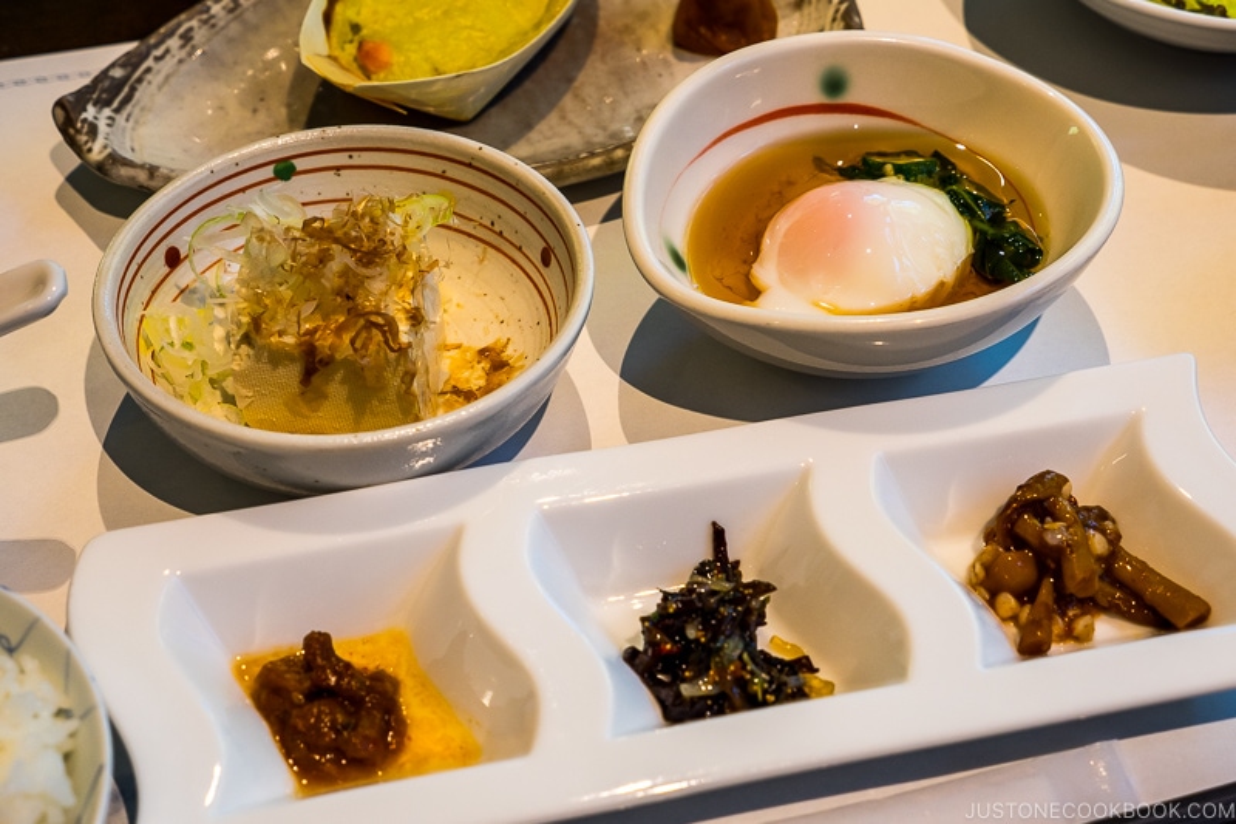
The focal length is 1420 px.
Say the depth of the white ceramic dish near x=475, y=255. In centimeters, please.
37.9cm.
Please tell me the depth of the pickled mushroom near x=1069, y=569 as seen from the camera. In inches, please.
12.3in.
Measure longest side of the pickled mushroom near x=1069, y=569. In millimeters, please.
53mm.
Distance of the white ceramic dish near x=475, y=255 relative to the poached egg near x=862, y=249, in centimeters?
10.2cm.
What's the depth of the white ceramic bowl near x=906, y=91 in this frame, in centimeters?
39.3cm.
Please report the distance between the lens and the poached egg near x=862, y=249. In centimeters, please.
36.3cm.
